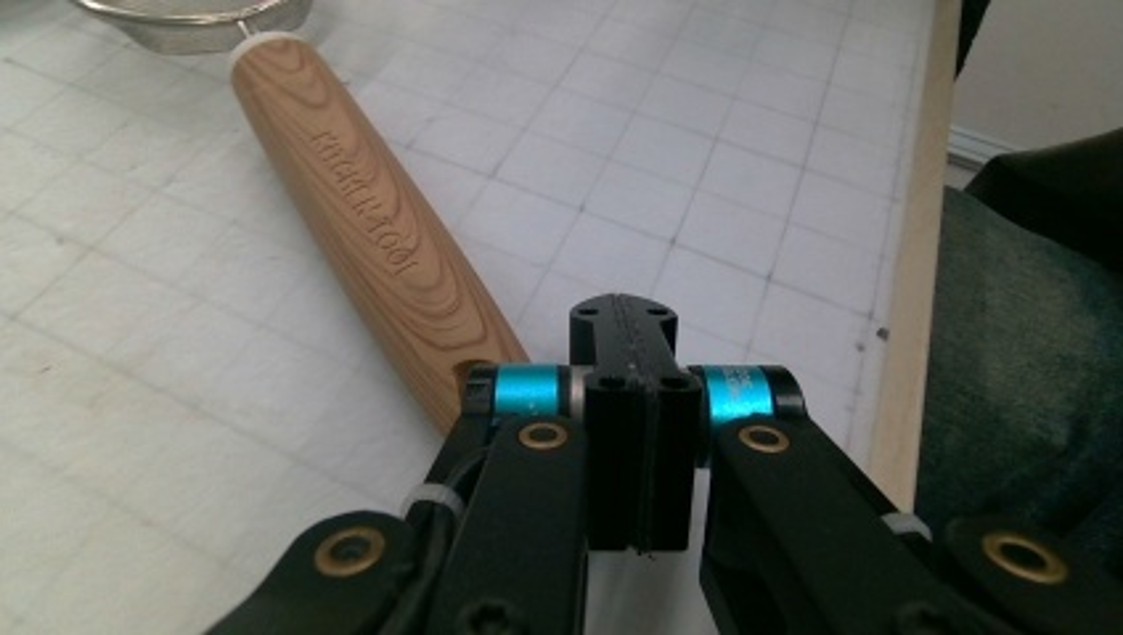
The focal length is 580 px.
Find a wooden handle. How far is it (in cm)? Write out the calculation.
Position in the image: (427, 308)
Opposite edges: (325, 253), (418, 191)
Apparent span = √((418 − 325)² + (253 − 191)²) = 112 px
Real span ≈ 2.2 cm
Depth = focal length × real span ÷ apparent span = 580 × 2.2 ÷ 112 = 11.4 cm
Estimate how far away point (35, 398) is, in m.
0.110
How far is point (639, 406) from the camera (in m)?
0.061
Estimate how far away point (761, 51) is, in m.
0.176
